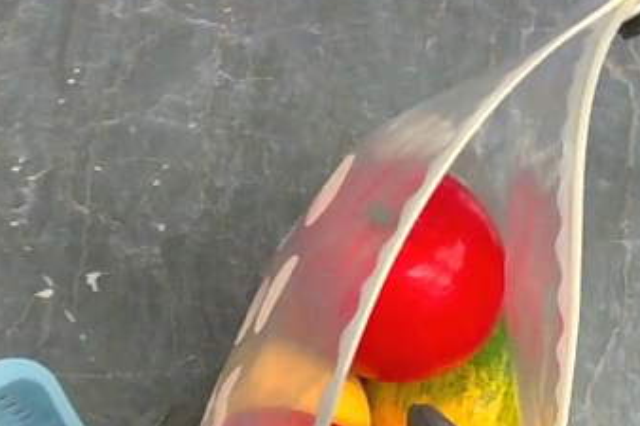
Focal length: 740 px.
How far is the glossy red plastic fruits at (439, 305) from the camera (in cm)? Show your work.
Real size ~ 6.8 cm
Endpoints: (404, 381), (484, 210)
Size in pixels = sqrt((484 - 404)**2 + (381 - 210)**2) = 189 px
Distance = focal length * real size / size in pixels = 740 * 6.8 / 189 = 26.6 cm
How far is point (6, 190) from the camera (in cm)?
39.4
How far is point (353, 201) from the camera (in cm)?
20.5
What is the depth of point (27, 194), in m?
0.40
